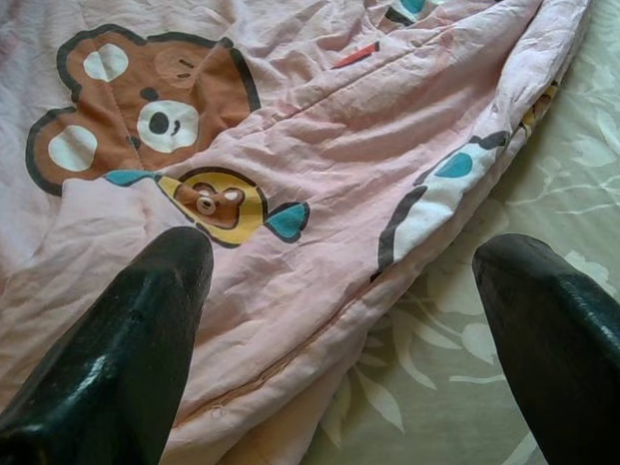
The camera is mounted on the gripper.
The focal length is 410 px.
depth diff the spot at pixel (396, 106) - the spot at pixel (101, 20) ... -5.3 cm
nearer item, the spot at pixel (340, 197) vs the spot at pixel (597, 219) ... the spot at pixel (340, 197)
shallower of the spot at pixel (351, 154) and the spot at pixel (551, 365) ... the spot at pixel (551, 365)
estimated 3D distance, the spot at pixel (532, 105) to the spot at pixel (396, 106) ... 9.5 cm
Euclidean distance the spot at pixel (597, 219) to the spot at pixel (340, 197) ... 19.5 cm
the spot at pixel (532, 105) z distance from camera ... 27.7 cm
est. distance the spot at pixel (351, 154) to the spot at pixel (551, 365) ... 21.2 cm
